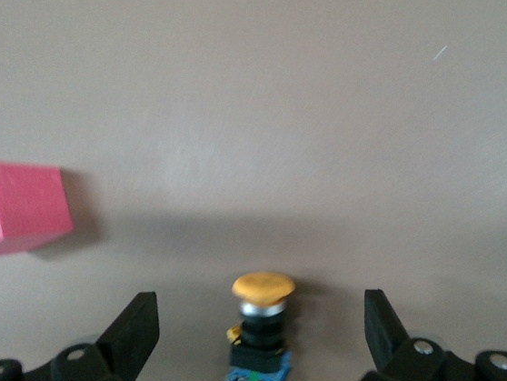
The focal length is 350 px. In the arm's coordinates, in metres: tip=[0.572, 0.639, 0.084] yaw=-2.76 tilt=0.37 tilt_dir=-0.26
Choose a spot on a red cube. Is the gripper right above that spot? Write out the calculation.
Red cube: pixel (31, 215)
Where the gripper would land: (304, 265)
Error right in the image ≈ -0.204 m
Error up in the image ≈ 0.037 m
Image right, in the arm's axes = (cos(yaw), sin(yaw)) = (cos(-2.76), sin(-2.76)) = (-0.928, -0.372)
Image up, in the arm's axes = (-sin(yaw), cos(yaw)) = (0.372, -0.928)
Move = error right × image right + error up × image up = -0.204 × (-0.928, -0.372) + 0.037 × (0.372, -0.928) = (0.203, 0.042) m
New position = tip + move = (0.572, 0.639) + (0.203, 0.042) = (0.775, 0.681) m
Length of the move = √(0.203² + 0.042²) = 0.207 m
Lined up (within 0.02 m)? 0.207 ≥ 0.02, so no
